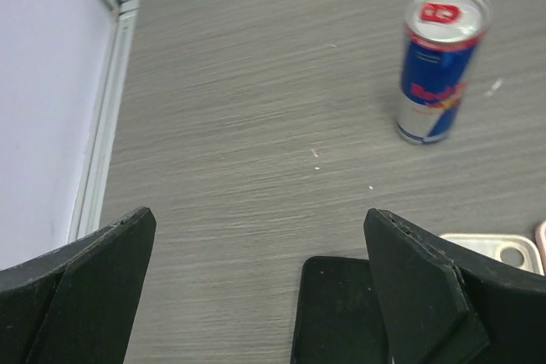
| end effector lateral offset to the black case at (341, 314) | 6 centimetres right |
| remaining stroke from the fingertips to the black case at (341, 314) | 2 centimetres |
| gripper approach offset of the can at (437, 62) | 13 centimetres |
